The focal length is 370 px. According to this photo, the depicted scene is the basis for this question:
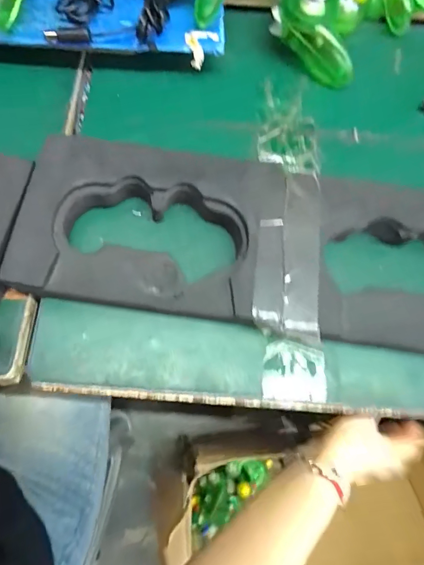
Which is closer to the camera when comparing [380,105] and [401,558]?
[380,105]

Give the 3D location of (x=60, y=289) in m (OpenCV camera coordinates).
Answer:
(-0.109, 0.003, 0.253)

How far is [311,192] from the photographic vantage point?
0.959ft

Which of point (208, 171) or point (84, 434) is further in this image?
point (84, 434)

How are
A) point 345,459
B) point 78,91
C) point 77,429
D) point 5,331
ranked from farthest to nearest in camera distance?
point 77,429, point 345,459, point 78,91, point 5,331

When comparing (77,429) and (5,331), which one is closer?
(5,331)

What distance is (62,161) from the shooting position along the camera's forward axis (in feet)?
0.896

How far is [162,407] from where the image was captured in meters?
0.971

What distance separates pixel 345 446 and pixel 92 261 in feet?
0.987

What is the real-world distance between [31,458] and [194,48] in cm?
44.3

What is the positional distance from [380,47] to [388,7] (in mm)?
53

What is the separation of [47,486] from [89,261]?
0.276 meters

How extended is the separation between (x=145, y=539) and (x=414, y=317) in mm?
856

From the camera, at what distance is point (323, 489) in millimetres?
371

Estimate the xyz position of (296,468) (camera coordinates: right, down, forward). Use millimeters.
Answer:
(76, 171, 390)

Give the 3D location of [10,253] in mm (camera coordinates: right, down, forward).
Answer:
(-145, -23, 249)

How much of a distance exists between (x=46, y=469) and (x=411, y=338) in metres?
0.369

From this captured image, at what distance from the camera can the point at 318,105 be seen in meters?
0.357

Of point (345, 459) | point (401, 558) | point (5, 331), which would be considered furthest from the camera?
point (401, 558)

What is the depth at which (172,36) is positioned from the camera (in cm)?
32.1

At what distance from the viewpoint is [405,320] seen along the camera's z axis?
0.274m

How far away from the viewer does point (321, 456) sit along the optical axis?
387mm

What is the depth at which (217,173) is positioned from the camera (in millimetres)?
283
